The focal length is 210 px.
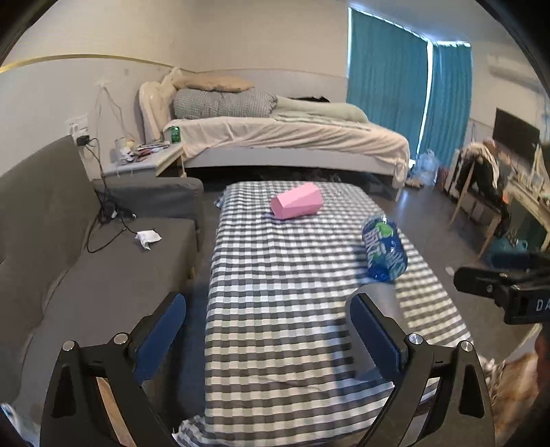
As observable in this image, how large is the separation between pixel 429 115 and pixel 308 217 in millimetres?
3787

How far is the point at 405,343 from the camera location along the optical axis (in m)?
0.062

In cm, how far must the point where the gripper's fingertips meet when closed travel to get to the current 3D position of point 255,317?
14.1

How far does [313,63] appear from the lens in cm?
209.3

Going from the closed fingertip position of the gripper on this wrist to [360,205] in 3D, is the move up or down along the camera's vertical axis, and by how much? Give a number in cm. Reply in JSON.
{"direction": "up", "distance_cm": 11.1}

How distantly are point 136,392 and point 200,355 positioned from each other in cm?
67.0

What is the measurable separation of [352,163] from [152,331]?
1.667 meters

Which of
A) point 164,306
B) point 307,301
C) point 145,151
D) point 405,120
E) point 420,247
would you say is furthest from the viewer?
point 405,120

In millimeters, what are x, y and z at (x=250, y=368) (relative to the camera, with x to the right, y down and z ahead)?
(-18, 145, 198)

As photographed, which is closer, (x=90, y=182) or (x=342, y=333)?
(x=342, y=333)

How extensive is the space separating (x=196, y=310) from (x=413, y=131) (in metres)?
3.867

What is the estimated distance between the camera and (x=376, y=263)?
283 mm

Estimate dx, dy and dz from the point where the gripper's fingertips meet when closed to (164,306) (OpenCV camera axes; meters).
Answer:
(-0.049, -0.001, -0.042)

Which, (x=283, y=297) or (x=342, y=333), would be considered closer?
(x=342, y=333)

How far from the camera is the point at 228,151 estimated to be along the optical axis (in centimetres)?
139.4

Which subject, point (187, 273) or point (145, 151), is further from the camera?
point (145, 151)

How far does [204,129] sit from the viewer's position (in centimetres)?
131.4

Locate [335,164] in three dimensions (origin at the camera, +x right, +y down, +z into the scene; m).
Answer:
(0.518, -0.534, 1.478)

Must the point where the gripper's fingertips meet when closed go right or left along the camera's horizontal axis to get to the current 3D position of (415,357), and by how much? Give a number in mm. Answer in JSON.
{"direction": "right", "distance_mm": 55}

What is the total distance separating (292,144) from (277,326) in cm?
138.7

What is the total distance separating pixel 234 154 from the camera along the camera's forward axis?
141.0 cm

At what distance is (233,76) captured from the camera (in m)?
2.180

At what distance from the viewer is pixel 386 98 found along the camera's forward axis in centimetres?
233.1

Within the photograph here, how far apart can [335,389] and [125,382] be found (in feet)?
0.701

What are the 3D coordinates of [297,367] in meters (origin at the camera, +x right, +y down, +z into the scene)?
(0.034, 0.145, 0.199)

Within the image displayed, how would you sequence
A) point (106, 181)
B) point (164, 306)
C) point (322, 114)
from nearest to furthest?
point (164, 306)
point (106, 181)
point (322, 114)

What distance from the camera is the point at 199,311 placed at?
72.8 centimetres
